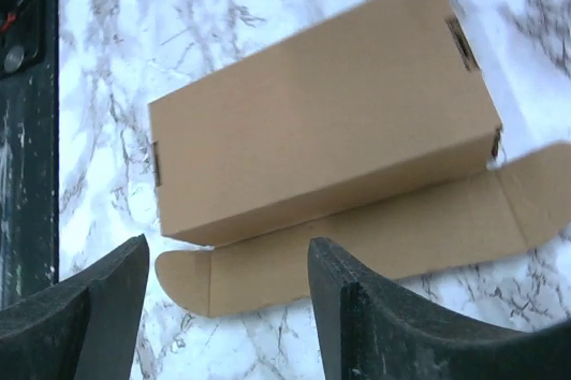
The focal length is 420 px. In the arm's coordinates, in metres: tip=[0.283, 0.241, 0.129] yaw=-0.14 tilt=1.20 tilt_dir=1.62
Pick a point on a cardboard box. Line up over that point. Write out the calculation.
Cardboard box: at (367, 107)
Where the gripper would land: (322, 271)
Offset right in the image ≈ 0.043 m
Offset up in the image ≈ 0.073 m
Image right, in the arm's axes = (cos(yaw), sin(yaw)) = (cos(-0.14), sin(-0.14)) = (0.990, -0.140)
Image up, in the arm's axes = (-sin(yaw), cos(yaw)) = (0.140, 0.990)
Move = offset right × image right + offset up × image up = 0.043 × (0.990, -0.140) + 0.073 × (0.140, 0.990) = (0.053, 0.066) m
Goal = tip + move = (0.283, 0.241) + (0.053, 0.066) = (0.336, 0.307) m
Length of the move = √(0.053² + 0.066²) = 0.085 m
Already lined up (within 0.02 m)? 0.085 ≥ 0.02, so no
